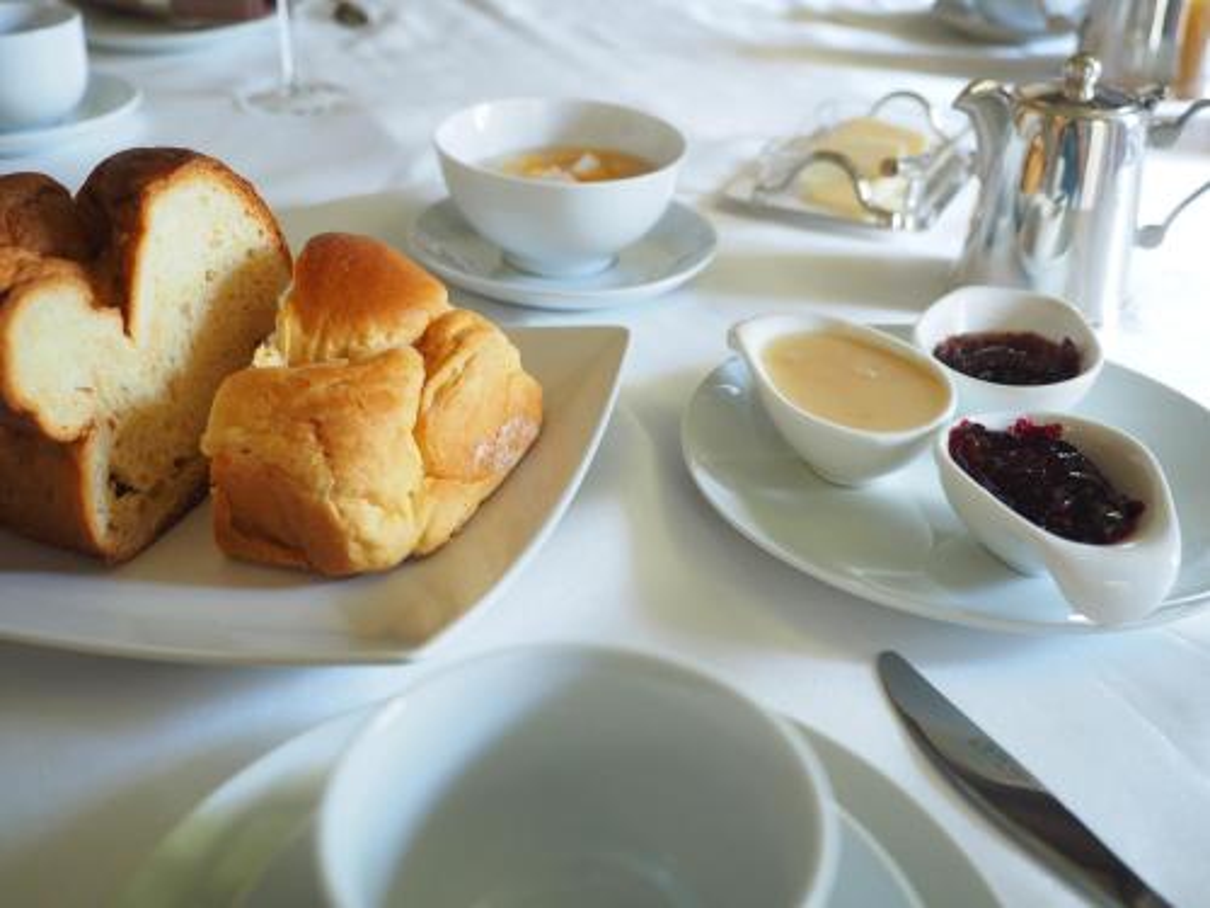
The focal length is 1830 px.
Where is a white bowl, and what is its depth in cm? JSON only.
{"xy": [557, 204], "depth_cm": 82.9}
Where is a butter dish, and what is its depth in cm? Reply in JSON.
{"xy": [862, 165], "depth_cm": 98.3}
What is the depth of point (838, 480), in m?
0.720
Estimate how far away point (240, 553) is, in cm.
67.9
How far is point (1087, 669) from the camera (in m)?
0.654
